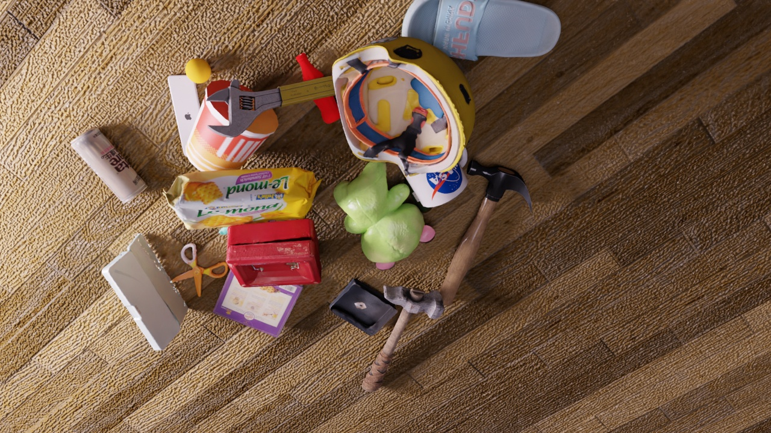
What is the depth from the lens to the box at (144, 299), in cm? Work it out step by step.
Edge pixels: (121, 252), (177, 334)
Physical span across the view ≈ 19.0 cm
Span in the image = √((177 - 121)² + (334 - 252)²) = 99 px
Focal length ≈ 550 px
Distance = focal length · physical span / span in the image = 550 · 19.0 / 99 = 105.6 cm
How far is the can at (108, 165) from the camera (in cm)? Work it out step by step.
Edge pixels: (82, 133), (137, 195)
Physical span across the view ≈ 14.7 cm
Span in the image = √((137 - 82)² + (195 - 133)²) = 83 px
Distance = focal length · physical span / span in the image = 550 · 14.7 / 83 = 97.4 cm
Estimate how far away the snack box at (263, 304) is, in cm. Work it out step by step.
Edge pixels: (223, 286), (290, 312)
Physical span across the view ≈ 14.6 cm
Span in the image = √((290 - 223)² + (312 - 286)²) = 72 px
Distance = focal length · physical span / span in the image = 550 · 14.6 / 72 = 111.5 cm
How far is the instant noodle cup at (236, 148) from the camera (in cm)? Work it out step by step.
Edge pixels: (230, 83), (185, 153)
Physical span across the view ≈ 13.8 cm
Span in the image = √((230 - 185)² + (153 - 83)²) = 83 px
Distance = focal length · physical span / span in the image = 550 · 13.8 / 83 = 91.4 cm
